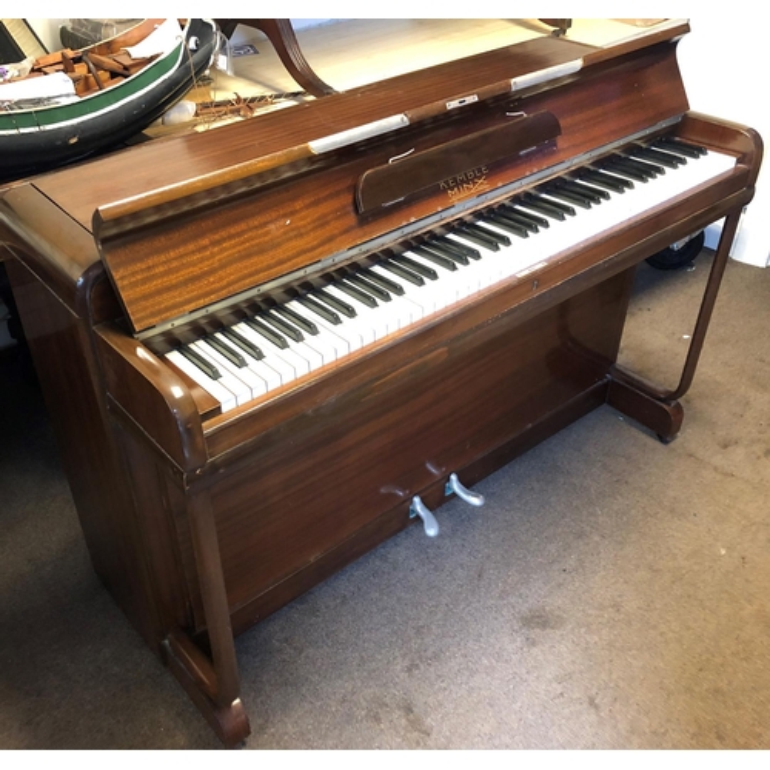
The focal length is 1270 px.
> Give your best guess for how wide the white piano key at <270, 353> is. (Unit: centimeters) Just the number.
2.6
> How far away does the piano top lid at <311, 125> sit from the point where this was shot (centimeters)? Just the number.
217.1
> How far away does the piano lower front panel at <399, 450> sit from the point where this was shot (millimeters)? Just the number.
2524
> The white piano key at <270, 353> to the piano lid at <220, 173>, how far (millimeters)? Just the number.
283
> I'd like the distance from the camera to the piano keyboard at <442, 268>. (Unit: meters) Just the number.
2.137
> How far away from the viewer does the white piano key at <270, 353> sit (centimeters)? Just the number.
193.9
